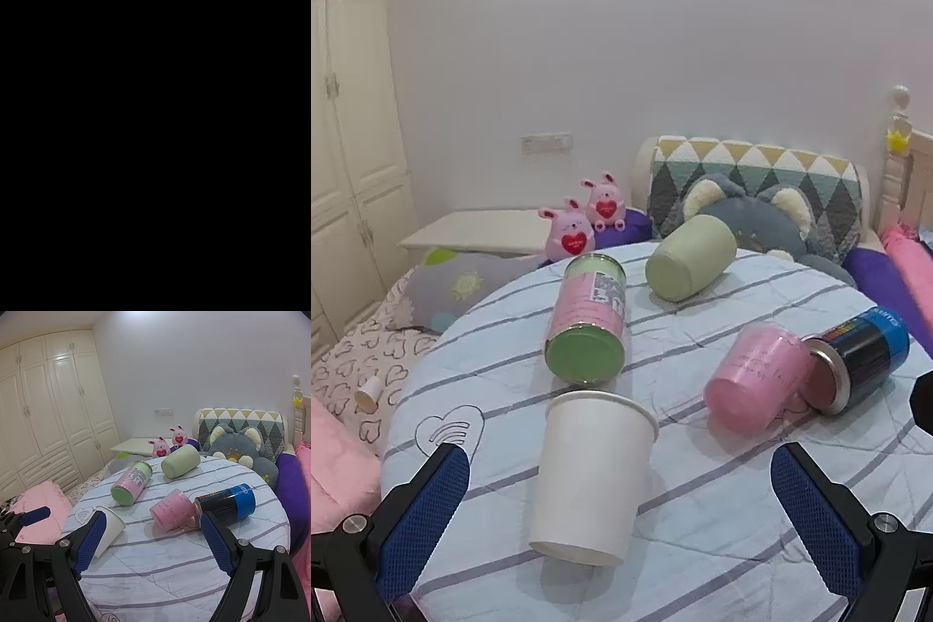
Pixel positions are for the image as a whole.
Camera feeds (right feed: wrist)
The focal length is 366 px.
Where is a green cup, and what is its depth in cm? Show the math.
Pixel: (688, 258)
Endpoints: (668, 234), (711, 283)
Apparent size = √((711 - 668)² + (283 - 234)²) = 65 px
Actual size ≈ 7.2 cm
Distance from the camera = focal length × actual size / apparent size = 366 × 7.2 / 65 = 40.5 cm
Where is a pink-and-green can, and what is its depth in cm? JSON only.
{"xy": [589, 321], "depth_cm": 27.7}
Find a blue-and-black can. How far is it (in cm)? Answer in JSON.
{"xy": [860, 360], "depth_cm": 23.4}
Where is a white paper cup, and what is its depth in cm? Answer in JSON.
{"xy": [589, 478], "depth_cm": 17.5}
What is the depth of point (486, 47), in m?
1.11
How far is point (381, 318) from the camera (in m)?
1.24
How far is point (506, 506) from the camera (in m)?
0.22
